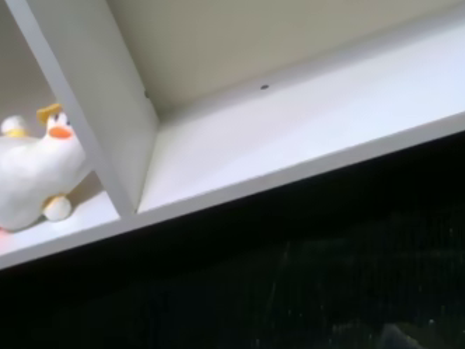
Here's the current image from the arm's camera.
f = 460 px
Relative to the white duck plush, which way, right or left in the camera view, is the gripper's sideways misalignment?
right

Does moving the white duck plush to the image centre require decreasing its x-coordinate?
no

